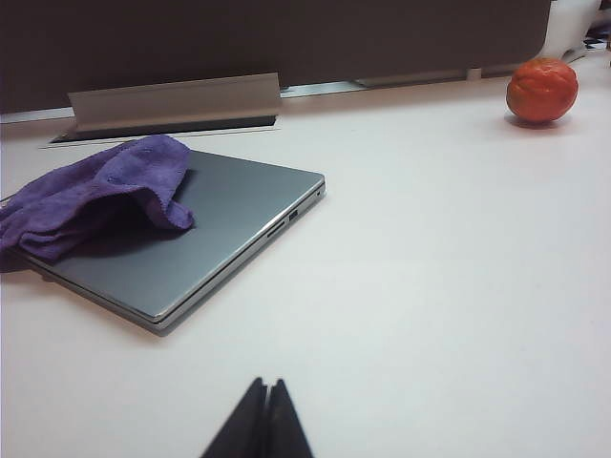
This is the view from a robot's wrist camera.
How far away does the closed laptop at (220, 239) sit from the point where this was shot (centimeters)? Approximately 36.6 cm.
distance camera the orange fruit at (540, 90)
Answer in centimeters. Approximately 49.8 cm.
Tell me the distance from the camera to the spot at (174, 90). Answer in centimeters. Approximately 72.7 cm.
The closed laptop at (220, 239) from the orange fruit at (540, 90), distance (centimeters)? Approximately 40.1 cm.
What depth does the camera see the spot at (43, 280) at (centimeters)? Approximately 38.1 cm.
